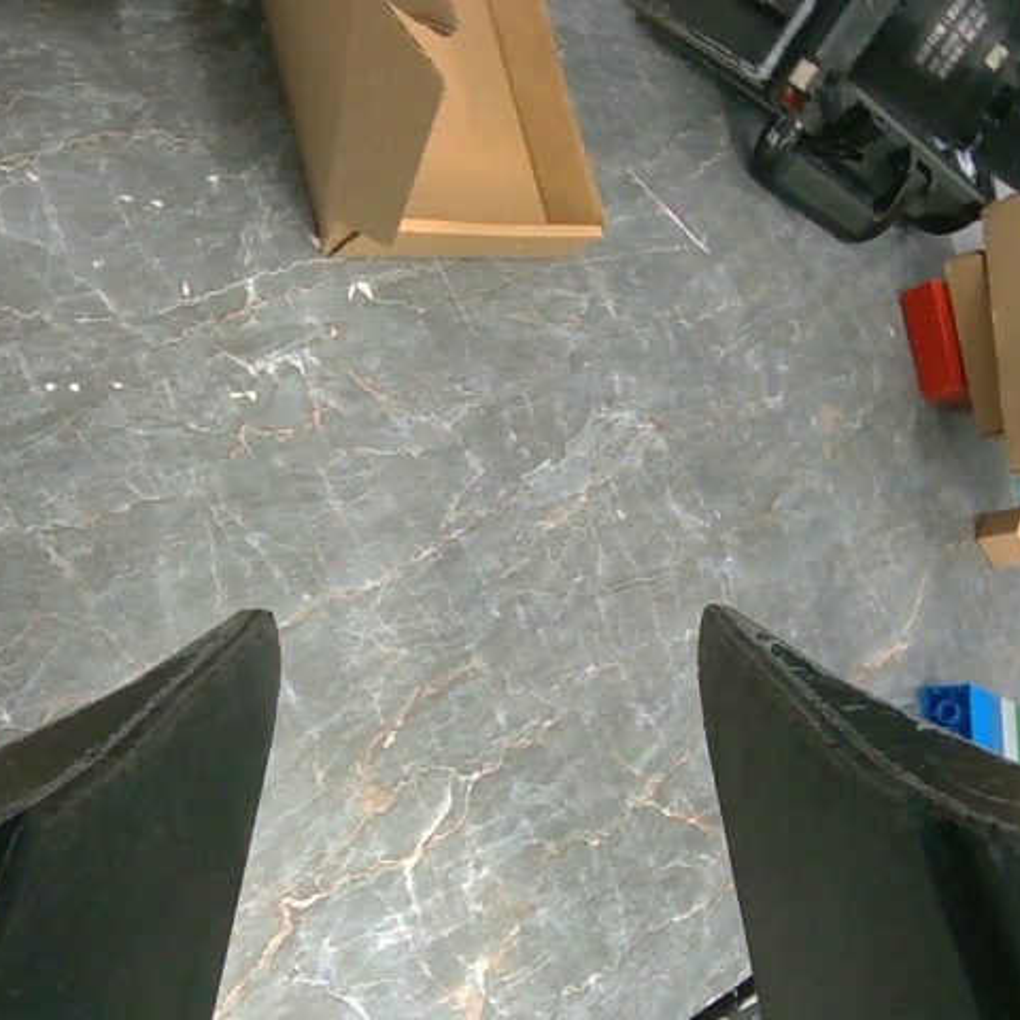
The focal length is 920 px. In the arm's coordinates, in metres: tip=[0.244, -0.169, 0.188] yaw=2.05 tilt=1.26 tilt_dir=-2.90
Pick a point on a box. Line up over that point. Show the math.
Box: pixel (423, 79)
Going straight down, the gripper lands at: (141, 709)
Offset right in the picture ≈ 0.032 m
Offset up in the picture ≈ 0.181 m
Picture right, in the arm's axes = (cos(yaw), sin(yaw)) = (cos(2.05), sin(2.05)) = (-0.461, 0.887)
Picture up, in the arm's axes = (-sin(yaw), cos(yaw)) = (-0.887, -0.461)
Move = offset right * picture right + offset up * picture up = 0.032 * (-0.461, 0.887) + 0.181 * (-0.887, -0.461) = (-0.175, -0.055) m
Target = tip + move = (0.244, -0.169) + (-0.175, -0.055) = (0.069, -0.224) m
Distance to move = sqrt((-0.175)^2 + (-0.055)^2) = 0.183 m
Lined up already (within 0.02 m)? 0.183 >= 0.02, so no
